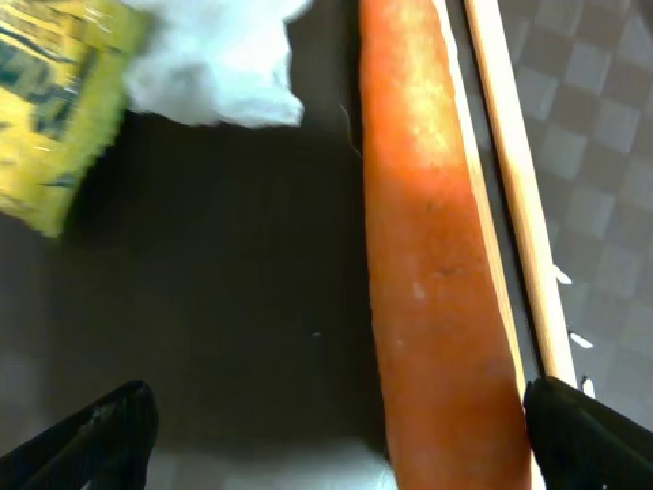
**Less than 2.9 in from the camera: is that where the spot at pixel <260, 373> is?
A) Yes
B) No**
B

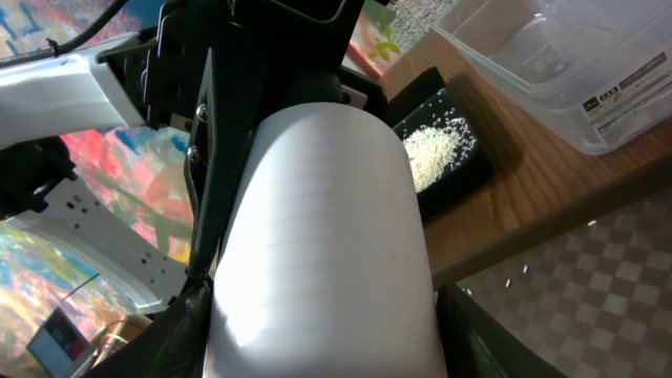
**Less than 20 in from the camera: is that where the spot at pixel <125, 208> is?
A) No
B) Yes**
A

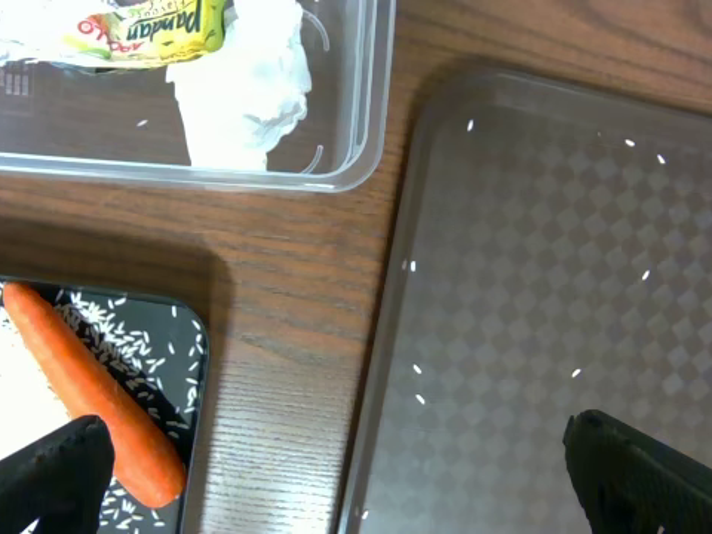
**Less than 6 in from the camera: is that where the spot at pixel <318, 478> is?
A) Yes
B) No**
B

